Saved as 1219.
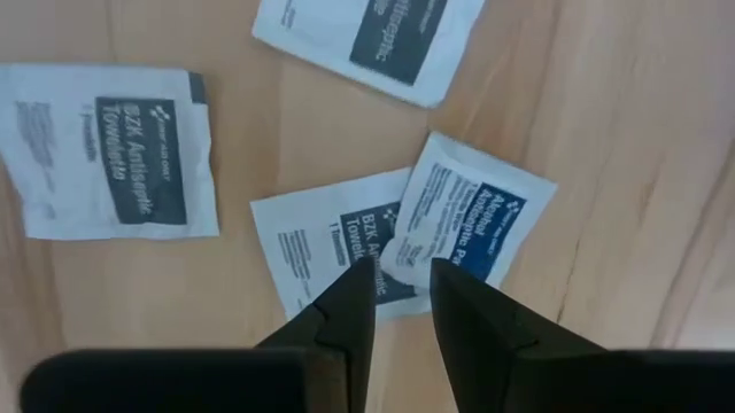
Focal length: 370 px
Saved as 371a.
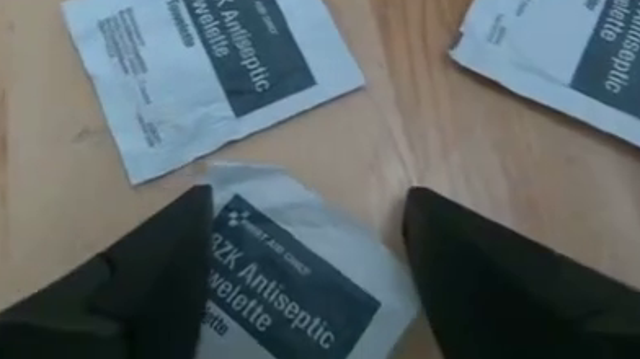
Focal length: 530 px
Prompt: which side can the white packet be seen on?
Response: right

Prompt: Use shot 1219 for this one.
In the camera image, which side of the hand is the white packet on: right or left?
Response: left

